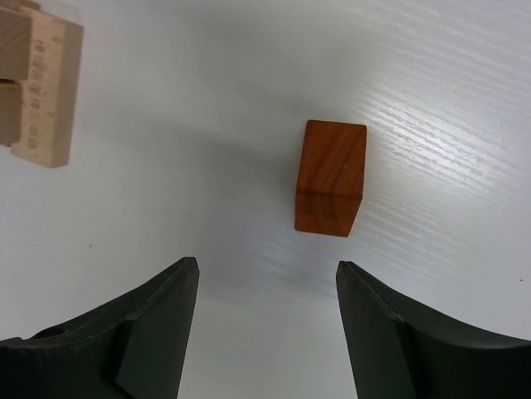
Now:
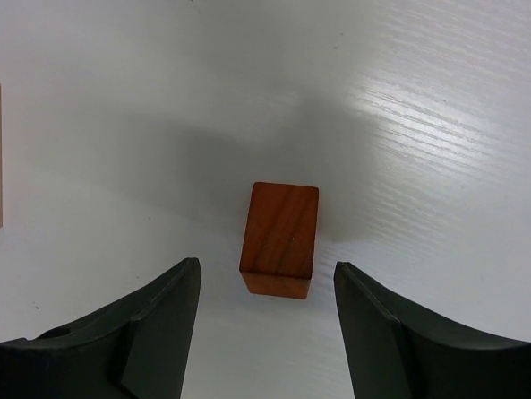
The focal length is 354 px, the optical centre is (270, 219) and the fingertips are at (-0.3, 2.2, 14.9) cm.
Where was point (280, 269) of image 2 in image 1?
[334, 190]
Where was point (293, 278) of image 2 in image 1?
[345, 199]
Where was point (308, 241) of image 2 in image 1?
[359, 168]
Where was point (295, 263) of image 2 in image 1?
[348, 185]
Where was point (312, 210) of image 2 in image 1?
[362, 143]
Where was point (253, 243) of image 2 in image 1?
[308, 169]
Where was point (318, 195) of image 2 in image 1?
[366, 132]
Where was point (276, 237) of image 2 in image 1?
[329, 164]
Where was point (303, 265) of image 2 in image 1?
[354, 188]
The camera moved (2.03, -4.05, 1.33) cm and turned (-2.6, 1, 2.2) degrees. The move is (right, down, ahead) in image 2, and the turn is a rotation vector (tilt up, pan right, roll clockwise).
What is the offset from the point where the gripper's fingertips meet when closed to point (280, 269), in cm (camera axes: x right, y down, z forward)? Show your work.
Same point in image 1: (334, 190)
Lens distortion: small
With the camera's turn undone = (334, 190) rotated by (2.6, -1, -2.2) degrees = (326, 172)
Shift in y = 172 - 269 = -97 px
Pixels from centre = 172 - 219 = -47 px
Depth = (focal length * move down - pixels from centre * move ahead) / shift = (354 * (-4.05) - (-47) * 1.33) / (-97) = (-1433.7 - (-62.51)) / (-97) = -1371.19 / (-97) = 14.1 cm
Right of the camera = (x - centre x) * depth / focal length = (280 - 270) * 14.1 / 354 = 0.4 cm
Down from the camera = (y - centre y) * depth / focal length = (269 - 219) * 14.1 / 354 = 2.0 cm
Offset = (right, down, depth) - fingertips = (0.4, 2.0, 14.1) - (-0.3, 2.2, 14.9) = (0.7, -0.2, -0.8) cm
Between the fingers? yes
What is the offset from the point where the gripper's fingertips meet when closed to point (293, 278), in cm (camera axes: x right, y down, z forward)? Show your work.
Same point in image 1: (345, 199)
Lens distortion: small
With the camera's turn undone = (345, 199) rotated by (2.6, -1, -2.2) degrees = (338, 180)
Shift in y = 180 - 278 = -98 px
Pixels from centre = 180 - 219 = -39 px
Depth = (focal length * move down - pixels from centre * move ahead) / shift = (354 * (-4.05) - (-39) * 1.33) / (-98) = (-1433.7 - (-51.87)) / (-98) = -1381.83 / (-98) = 14.1 cm
Right of the camera = (x - centre x) * depth / focal length = (293 - 270) * 14.1 / 354 = 0.9 cm
Down from the camera = (y - centre y) * depth / focal length = (278 - 219) * 14.1 / 354 = 2.4 cm
Offset = (right, down, depth) - fingertips = (0.9, 2.4, 14.1) - (-0.3, 2.2, 14.9) = (1.2, 0.2, -0.8) cm
Between the fingers? yes
